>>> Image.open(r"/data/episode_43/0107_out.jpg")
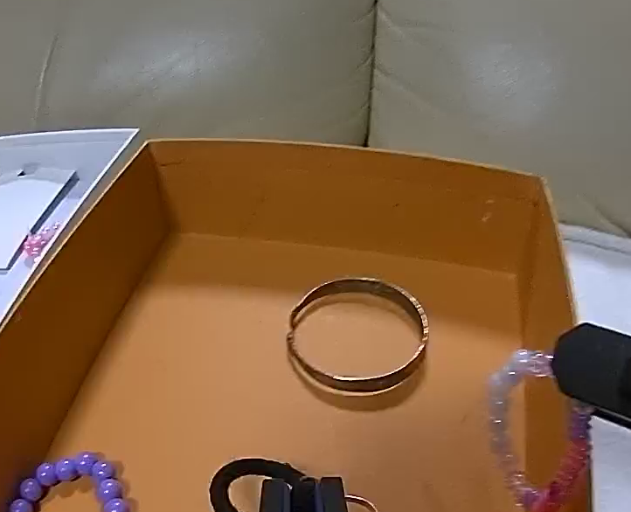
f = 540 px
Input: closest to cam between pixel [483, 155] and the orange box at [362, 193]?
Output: the orange box at [362, 193]
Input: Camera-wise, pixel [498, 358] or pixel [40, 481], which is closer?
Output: pixel [40, 481]
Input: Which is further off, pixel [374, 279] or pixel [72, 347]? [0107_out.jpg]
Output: pixel [374, 279]
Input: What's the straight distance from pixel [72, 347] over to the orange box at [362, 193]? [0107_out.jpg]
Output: 15.2 centimetres
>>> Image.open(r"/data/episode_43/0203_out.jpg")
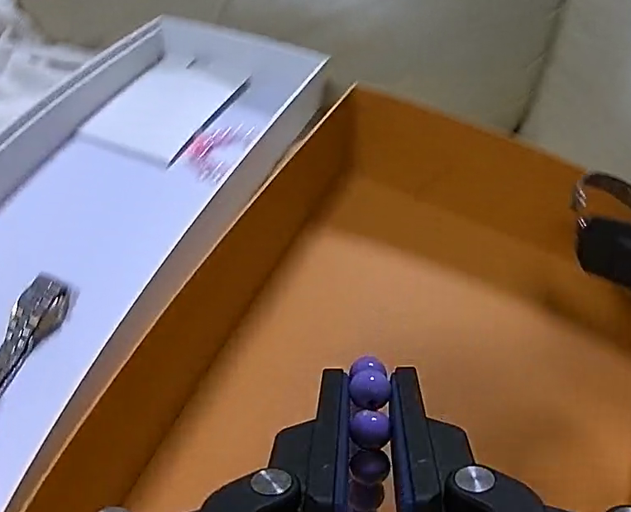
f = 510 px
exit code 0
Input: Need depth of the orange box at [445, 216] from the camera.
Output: 27.2 centimetres
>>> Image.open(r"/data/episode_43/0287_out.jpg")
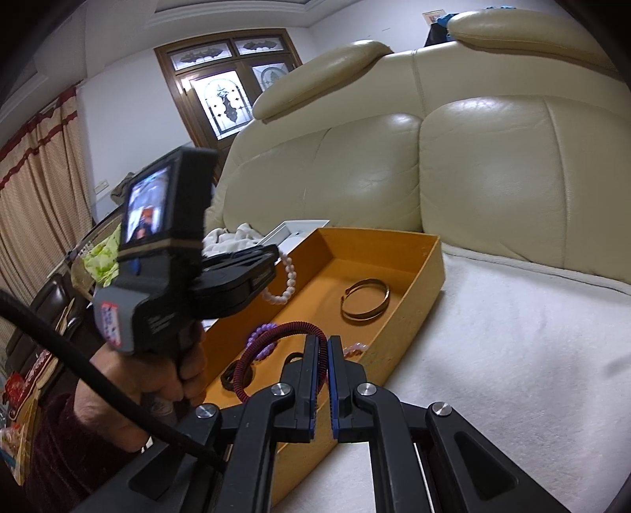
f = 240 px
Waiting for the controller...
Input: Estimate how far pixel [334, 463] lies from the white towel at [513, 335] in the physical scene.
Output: 20.3 centimetres
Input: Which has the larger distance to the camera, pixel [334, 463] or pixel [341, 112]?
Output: pixel [341, 112]
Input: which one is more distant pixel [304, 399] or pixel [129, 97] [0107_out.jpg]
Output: pixel [129, 97]
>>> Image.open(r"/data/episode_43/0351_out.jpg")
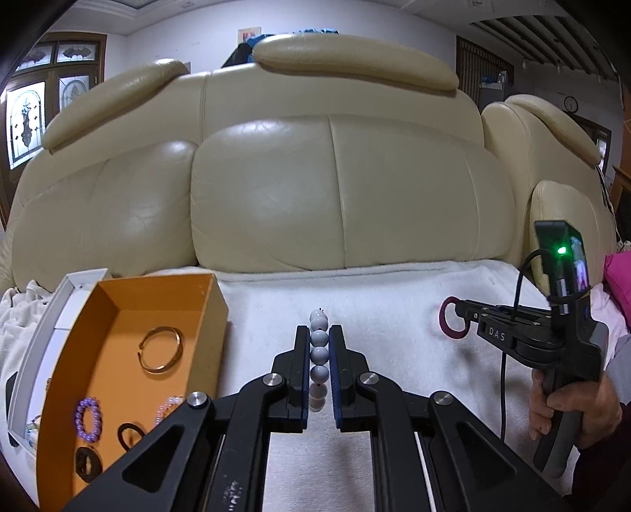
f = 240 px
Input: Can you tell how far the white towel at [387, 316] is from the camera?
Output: 29.3 centimetres
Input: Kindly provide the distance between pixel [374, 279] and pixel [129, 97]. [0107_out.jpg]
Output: 22.7 centimetres
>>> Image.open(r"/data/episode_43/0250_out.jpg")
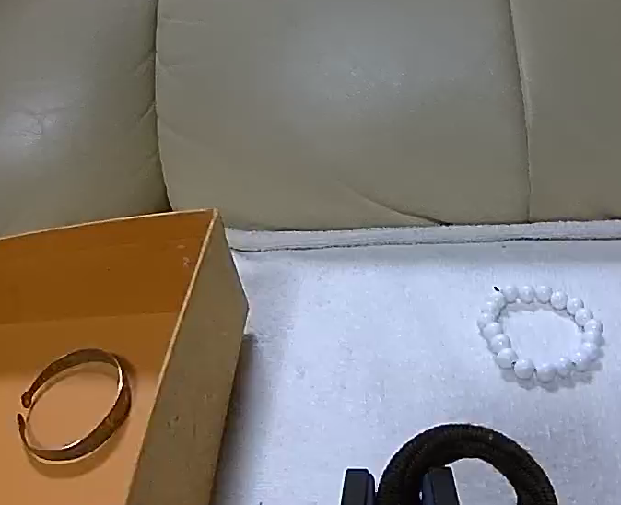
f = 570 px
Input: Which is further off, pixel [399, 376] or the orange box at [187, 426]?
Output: pixel [399, 376]
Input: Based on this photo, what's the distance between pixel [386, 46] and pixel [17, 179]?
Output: 27.5 centimetres
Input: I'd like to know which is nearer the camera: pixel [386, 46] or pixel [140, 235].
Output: pixel [140, 235]
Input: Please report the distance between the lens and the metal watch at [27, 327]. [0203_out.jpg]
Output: 19.1 centimetres
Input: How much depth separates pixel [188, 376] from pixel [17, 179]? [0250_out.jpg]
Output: 18.0 centimetres
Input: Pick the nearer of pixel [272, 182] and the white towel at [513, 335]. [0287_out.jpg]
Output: the white towel at [513, 335]
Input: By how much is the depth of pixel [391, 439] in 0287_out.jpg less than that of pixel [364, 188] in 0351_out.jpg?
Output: 28.5 centimetres
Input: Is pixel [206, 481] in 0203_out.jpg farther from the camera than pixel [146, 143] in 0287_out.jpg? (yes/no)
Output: no
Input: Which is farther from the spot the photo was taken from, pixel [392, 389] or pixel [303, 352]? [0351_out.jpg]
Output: pixel [303, 352]
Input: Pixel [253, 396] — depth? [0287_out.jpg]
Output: 7.4 centimetres
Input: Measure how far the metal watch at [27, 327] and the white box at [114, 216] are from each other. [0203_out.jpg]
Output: 7.9 centimetres
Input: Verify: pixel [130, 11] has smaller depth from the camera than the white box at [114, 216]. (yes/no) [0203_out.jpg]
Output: no
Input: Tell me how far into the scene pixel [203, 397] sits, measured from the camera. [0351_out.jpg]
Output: 6.4 centimetres
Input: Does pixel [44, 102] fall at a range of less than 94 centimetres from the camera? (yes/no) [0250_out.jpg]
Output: yes
